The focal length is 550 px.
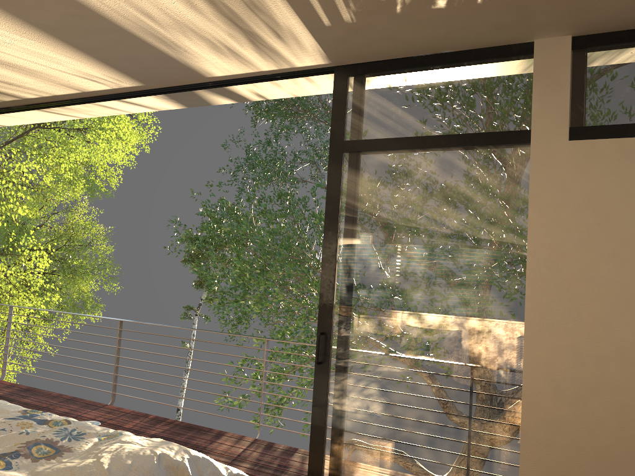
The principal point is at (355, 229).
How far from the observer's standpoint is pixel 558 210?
2459 mm

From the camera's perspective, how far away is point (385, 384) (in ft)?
9.08

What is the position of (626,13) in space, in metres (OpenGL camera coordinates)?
(1.09, 0.88, -2.22)

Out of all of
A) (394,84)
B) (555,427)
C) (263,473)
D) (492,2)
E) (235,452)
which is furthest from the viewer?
(235,452)

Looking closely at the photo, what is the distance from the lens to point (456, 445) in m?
2.58

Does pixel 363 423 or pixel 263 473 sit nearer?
pixel 363 423

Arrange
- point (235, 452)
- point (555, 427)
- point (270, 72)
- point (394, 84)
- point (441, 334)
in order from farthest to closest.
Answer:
point (235, 452) > point (270, 72) > point (394, 84) > point (441, 334) > point (555, 427)

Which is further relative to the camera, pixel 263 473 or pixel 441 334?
pixel 263 473

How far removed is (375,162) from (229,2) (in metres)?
1.15

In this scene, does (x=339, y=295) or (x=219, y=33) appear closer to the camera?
(x=219, y=33)

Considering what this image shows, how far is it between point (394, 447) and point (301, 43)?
2028mm

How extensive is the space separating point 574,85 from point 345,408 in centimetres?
194

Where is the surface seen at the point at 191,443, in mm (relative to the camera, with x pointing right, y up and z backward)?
(-1213, -1573, -4033)

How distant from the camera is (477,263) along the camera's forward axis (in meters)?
2.63

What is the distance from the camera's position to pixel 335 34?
2.49 metres

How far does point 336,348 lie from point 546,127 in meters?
1.52

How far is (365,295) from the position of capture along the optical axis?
287 cm

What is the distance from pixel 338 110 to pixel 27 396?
4222mm

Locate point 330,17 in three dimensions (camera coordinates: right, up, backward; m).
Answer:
(-0.10, 0.87, -2.25)

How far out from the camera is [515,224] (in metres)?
2.57

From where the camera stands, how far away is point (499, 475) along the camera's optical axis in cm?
249

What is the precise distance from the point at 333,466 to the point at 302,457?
3.70 feet

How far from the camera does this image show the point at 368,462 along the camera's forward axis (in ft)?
9.08
